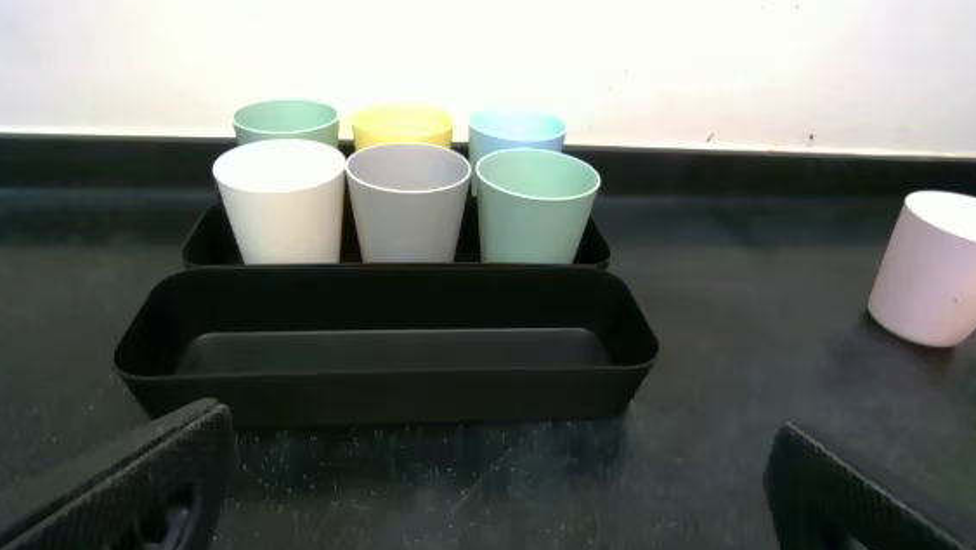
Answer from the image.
Distance from the fingertips to the black plastic tray @ x=383, y=391: 17.1 cm.
Right now, the yellow plastic cup @ x=401, y=127 is 35.3 cm from the gripper tips.
The distance separating the mint green plastic cup @ x=538, y=205 from the fingertips is 24.1 cm.
Measured from the fingertips, the white plastic cup @ x=281, y=202 is 25.2 cm away.
To line the gripper up with the grey plastic cup @ x=409, y=202, it needs to move 5.0 cm to the left.
For the fingertips to be even with the grey plastic cup @ x=409, y=202, the arm must advance 23.3 cm.
